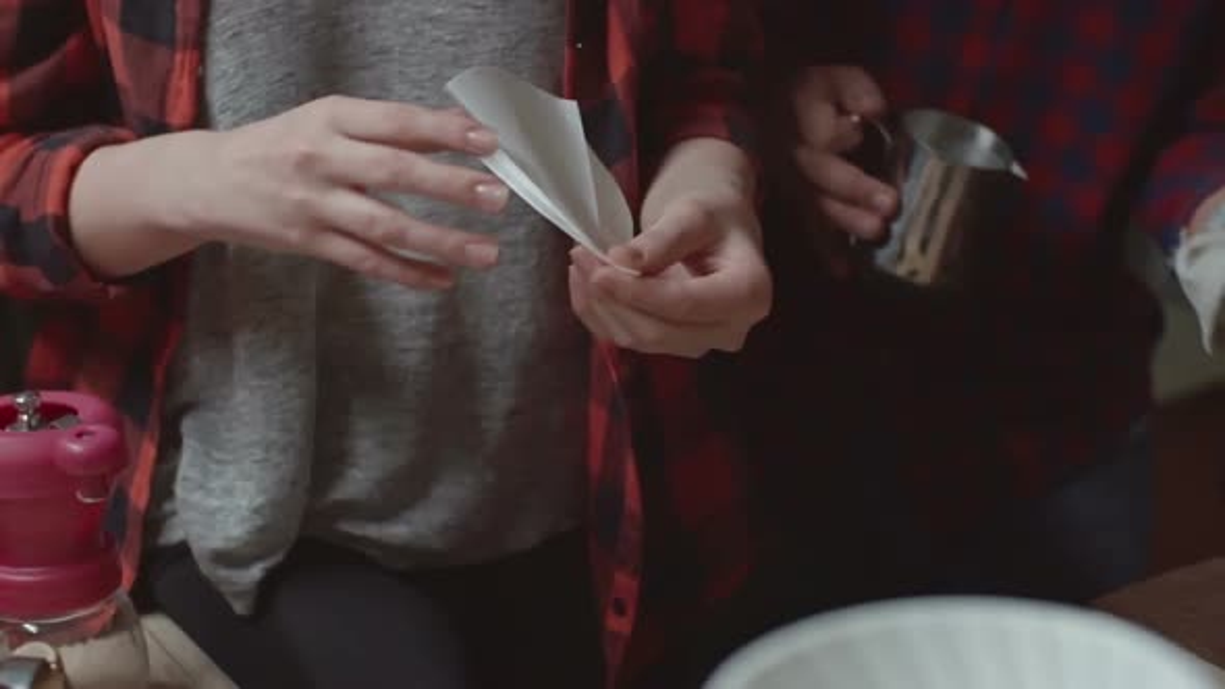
Of the two, the stainless steel milk pitcher located at [943, 194] and the folded paper filter located at [547, 156], which one is farther back? Answer: the stainless steel milk pitcher
whats closer to the camera the surface at [231, 36] or the surface at [796, 129] Answer: the surface at [231, 36]
How far off is the surface at [547, 414] from whoever took this picture, in feet? Answer: roughly 4.9 feet
What's the camera's distance to the surface at [189, 480], in feet? Answer: roughly 4.7 feet
